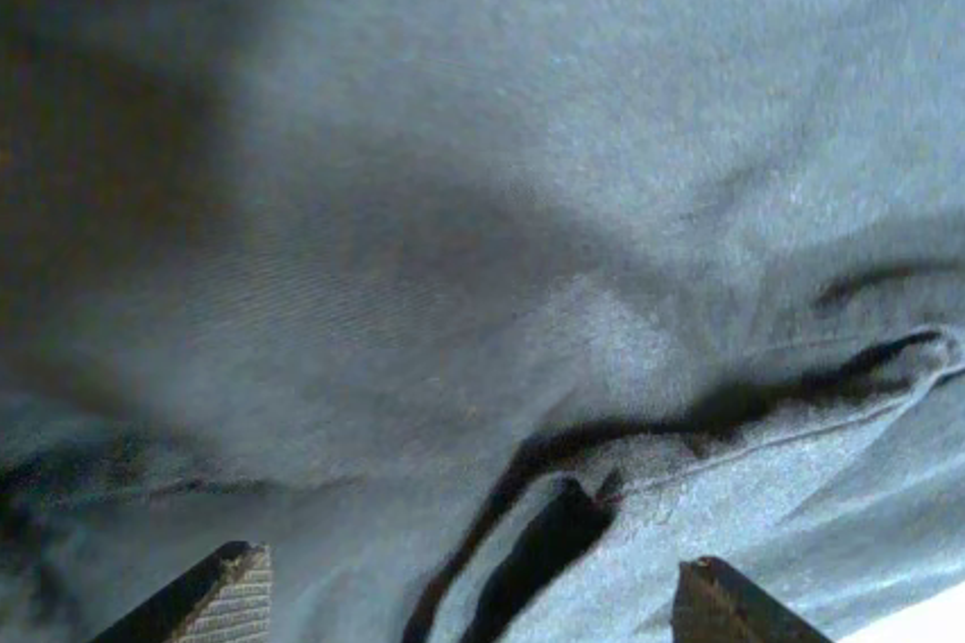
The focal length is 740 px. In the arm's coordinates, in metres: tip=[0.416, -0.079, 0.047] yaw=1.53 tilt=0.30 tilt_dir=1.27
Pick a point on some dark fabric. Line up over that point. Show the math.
Dark fabric: at (513, 256)
Where the gripper would land: (409, 406)
Offset right in the picture ≈ 0.020 m
Offset up in the picture ≈ 0.023 m
Picture right, in the arm's axes = (cos(yaw), sin(yaw)) = (cos(1.53), sin(1.53)) = (0.041, 0.999)
Picture up, in the arm's axes = (-sin(yaw), cos(yaw)) = (-0.999, 0.041)
Move = offset right · picture right + offset up · picture up = 0.020 · (0.041, 0.999) + 0.023 · (-0.999, 0.041) = (-0.022, 0.021) m
Target = tip + move = (0.416, -0.079) + (-0.022, 0.021) = (0.394, -0.058) m
Length of the move = √((-0.022)² + 0.021²) = 0.030 m
Already lined up (within 0.02 m)? 0.030 ≥ 0.02, so no
